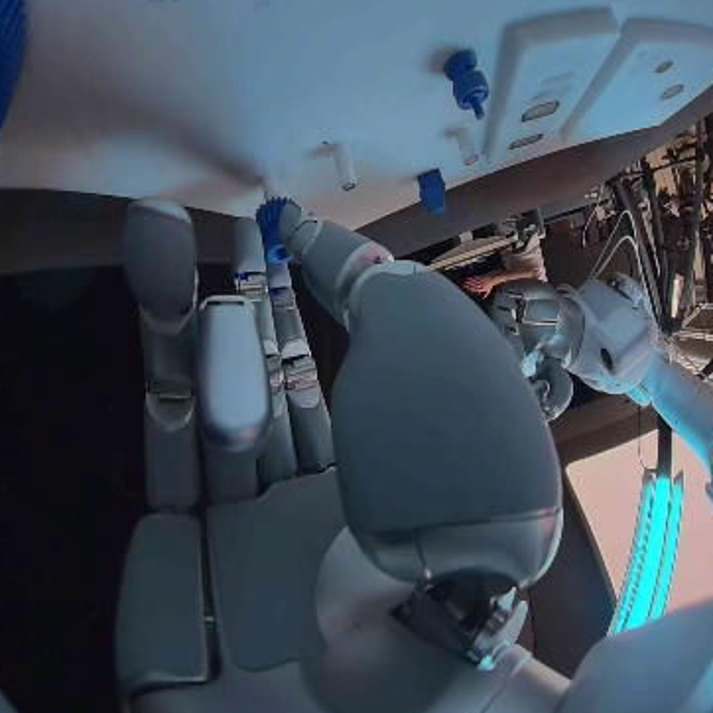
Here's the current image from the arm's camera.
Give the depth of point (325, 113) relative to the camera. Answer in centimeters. Around 9.1 cm.
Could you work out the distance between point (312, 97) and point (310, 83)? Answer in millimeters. Around 7 mm.
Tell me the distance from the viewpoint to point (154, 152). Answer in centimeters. Around 7.2 cm.
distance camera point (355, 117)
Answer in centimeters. Around 9.9 cm.
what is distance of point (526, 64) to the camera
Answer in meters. Around 0.068 m.
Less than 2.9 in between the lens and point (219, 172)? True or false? False.
